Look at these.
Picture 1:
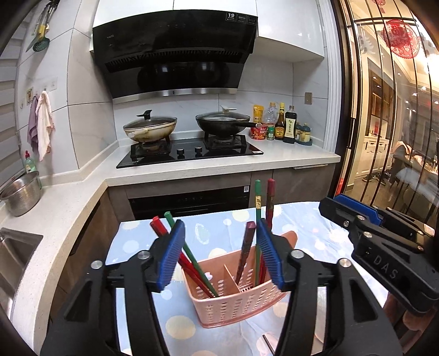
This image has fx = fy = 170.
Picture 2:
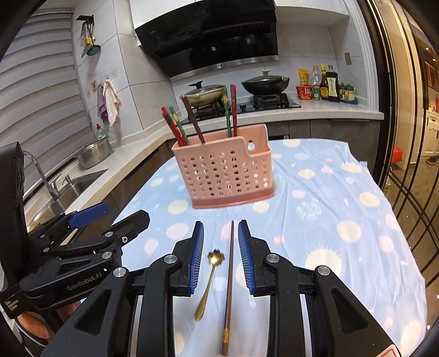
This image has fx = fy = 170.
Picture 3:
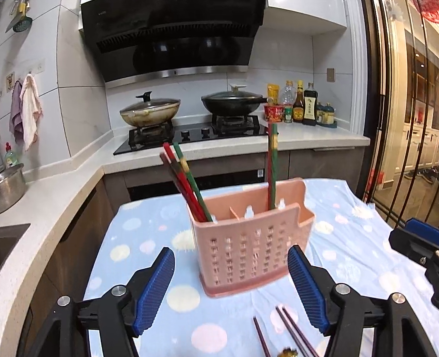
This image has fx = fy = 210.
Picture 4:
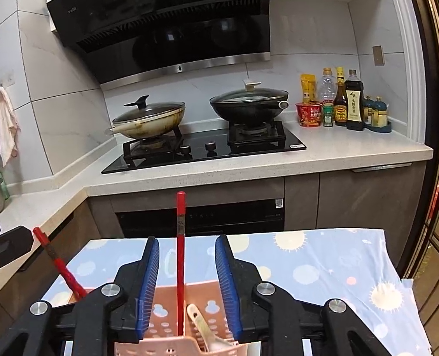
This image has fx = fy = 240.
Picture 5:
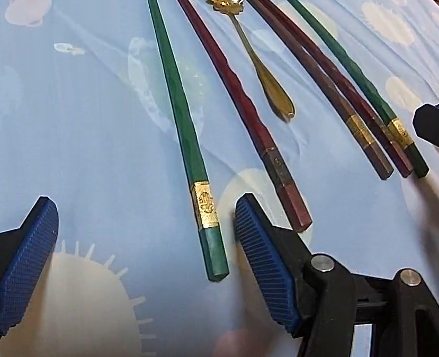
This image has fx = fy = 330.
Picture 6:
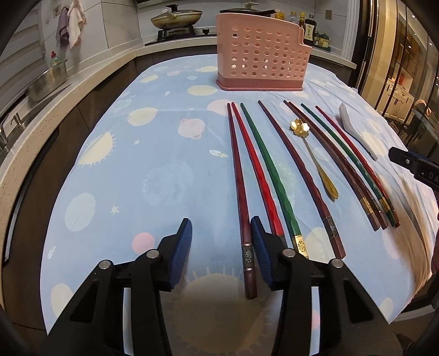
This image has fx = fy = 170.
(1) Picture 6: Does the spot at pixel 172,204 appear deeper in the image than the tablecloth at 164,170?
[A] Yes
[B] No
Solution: [B] No
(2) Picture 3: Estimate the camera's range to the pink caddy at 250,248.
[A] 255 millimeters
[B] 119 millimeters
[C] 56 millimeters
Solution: [A] 255 millimeters
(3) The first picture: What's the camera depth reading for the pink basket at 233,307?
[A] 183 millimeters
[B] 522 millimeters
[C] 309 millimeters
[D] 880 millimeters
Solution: [A] 183 millimeters
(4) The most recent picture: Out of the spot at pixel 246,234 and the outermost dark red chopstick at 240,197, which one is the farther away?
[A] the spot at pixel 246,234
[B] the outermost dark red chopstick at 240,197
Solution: [B] the outermost dark red chopstick at 240,197
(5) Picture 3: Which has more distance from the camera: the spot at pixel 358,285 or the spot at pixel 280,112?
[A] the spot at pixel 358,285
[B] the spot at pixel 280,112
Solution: [B] the spot at pixel 280,112
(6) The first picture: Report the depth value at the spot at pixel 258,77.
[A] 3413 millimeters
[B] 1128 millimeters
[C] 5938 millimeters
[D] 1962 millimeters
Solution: [B] 1128 millimeters
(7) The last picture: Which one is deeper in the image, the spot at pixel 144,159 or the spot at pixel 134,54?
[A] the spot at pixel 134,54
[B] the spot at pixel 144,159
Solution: [A] the spot at pixel 134,54
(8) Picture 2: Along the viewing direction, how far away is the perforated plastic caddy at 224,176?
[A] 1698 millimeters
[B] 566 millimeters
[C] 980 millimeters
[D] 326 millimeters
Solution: [D] 326 millimeters
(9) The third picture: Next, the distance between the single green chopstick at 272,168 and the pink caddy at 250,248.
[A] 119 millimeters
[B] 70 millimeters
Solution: [A] 119 millimeters
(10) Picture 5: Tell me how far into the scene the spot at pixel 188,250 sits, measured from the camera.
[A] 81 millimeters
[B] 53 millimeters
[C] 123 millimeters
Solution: [C] 123 millimeters
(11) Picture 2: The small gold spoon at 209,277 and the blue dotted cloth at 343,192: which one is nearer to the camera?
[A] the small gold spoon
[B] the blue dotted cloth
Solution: [A] the small gold spoon
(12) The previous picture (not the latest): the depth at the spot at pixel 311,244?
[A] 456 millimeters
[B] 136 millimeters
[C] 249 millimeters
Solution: [B] 136 millimeters
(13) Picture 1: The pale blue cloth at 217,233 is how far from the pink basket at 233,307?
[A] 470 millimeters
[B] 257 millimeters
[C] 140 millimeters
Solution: [B] 257 millimeters
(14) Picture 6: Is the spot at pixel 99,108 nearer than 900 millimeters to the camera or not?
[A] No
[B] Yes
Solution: [B] Yes
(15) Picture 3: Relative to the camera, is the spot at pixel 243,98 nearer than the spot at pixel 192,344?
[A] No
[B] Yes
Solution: [A] No
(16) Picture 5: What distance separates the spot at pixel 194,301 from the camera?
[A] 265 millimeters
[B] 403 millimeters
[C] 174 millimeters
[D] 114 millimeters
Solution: [D] 114 millimeters
